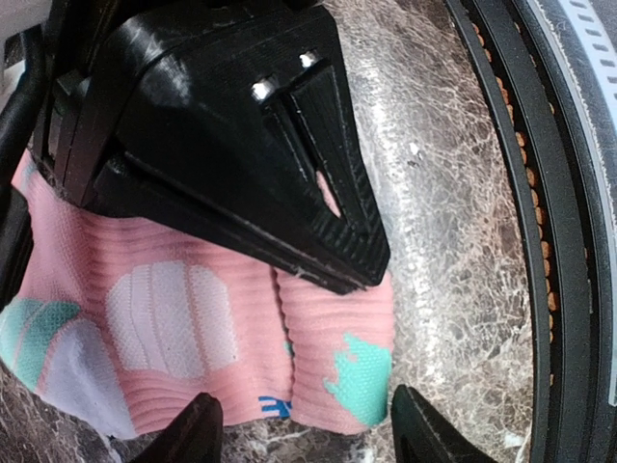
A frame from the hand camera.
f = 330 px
Report the pink-and-mint knitted cloth sock's offset above or below the gripper's aim line in the gripper's frame. -> Up: 1.7 cm
Would you say the pink-and-mint knitted cloth sock is left or right of the gripper? -> Left
Along the approach direction, how far is the pink-and-mint knitted cloth sock past the fingertips? -> 2.1 cm
